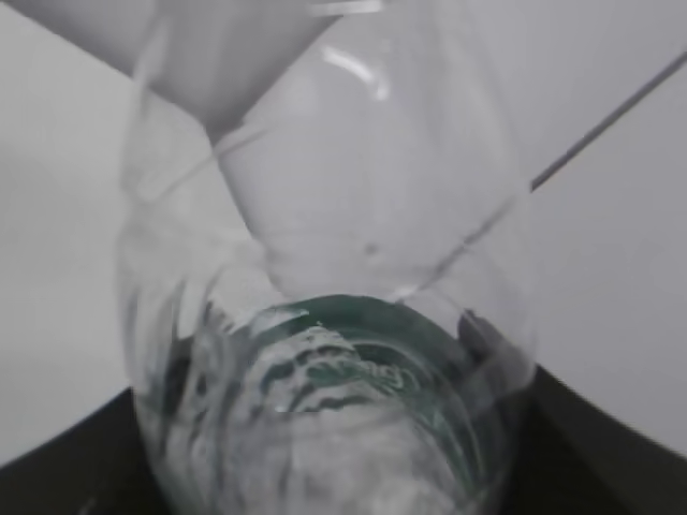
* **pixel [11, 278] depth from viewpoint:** 0.308 m
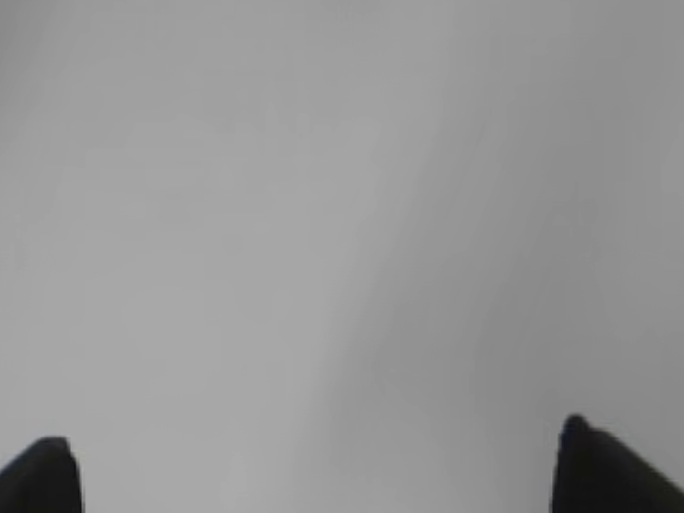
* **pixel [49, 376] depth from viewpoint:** 0.387 m
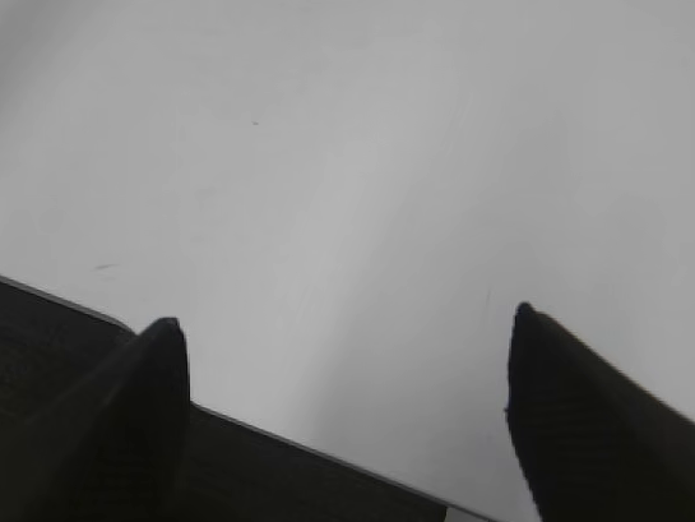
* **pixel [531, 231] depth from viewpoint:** 0.369 m
